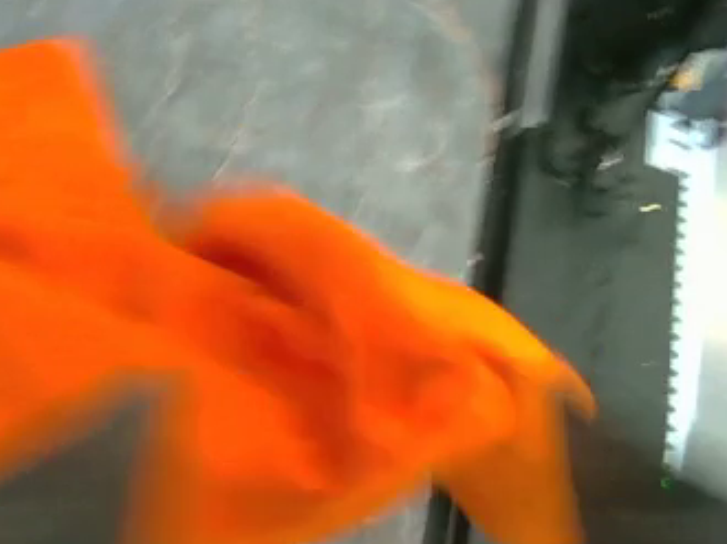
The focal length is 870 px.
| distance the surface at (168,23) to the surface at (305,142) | 9.1 cm |
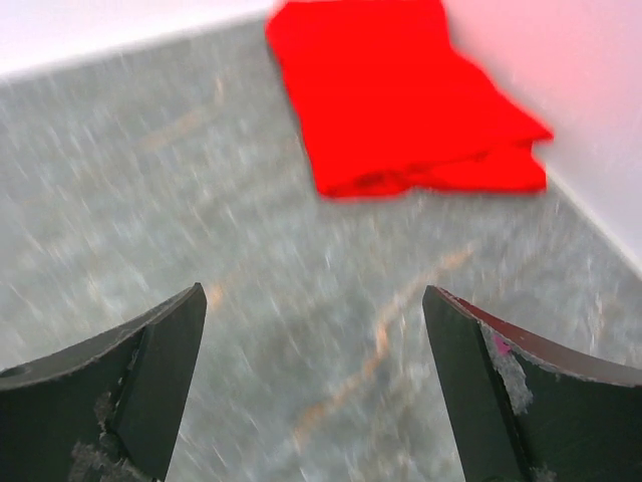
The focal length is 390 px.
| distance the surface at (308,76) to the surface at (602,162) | 24.3 cm |
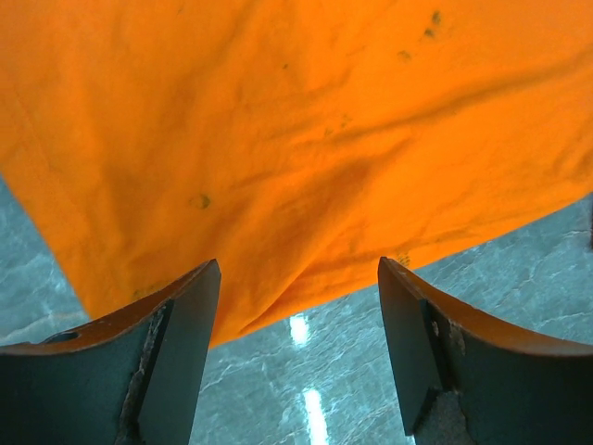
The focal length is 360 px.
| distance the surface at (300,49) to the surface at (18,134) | 13.2 cm |
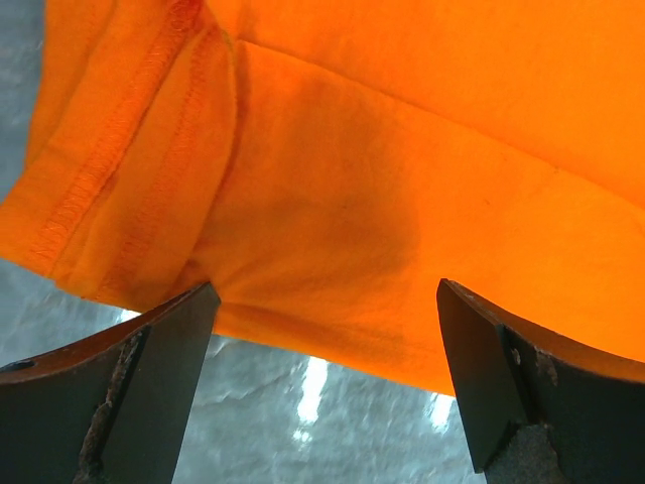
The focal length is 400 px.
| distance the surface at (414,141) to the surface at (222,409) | 13.5 cm |
